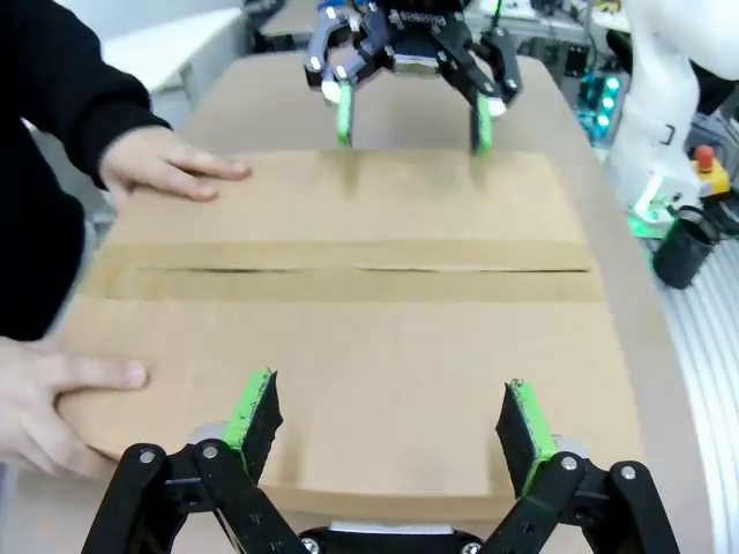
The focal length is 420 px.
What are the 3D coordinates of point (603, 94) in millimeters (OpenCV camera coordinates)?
(1089, -880, 1598)

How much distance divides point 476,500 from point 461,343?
79 millimetres

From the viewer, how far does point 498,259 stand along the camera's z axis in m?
0.241

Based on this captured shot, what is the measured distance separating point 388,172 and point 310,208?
64 mm

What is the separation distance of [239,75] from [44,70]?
42.3cm

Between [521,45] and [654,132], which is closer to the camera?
[654,132]

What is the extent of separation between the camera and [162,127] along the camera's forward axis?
0.332 meters

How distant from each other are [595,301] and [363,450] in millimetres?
152

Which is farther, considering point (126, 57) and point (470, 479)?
point (126, 57)

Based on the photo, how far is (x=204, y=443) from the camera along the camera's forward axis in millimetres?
100

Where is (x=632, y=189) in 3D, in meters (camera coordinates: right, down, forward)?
(0.411, -0.146, 0.555)

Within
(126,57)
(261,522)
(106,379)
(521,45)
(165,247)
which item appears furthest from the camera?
(521,45)

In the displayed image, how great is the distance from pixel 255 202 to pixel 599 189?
14.86 inches

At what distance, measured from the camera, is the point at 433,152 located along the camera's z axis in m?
0.310

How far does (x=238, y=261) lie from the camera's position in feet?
0.836

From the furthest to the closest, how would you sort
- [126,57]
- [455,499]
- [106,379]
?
[126,57] → [106,379] → [455,499]

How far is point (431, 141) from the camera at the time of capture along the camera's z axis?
1.629 feet

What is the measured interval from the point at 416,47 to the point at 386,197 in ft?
0.358

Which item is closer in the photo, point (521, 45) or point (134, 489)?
point (134, 489)

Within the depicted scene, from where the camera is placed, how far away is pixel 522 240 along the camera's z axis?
0.249m

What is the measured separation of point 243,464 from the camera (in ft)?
0.335

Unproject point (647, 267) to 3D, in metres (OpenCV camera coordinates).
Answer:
(0.280, -0.016, 0.357)

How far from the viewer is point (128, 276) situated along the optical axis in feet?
0.840
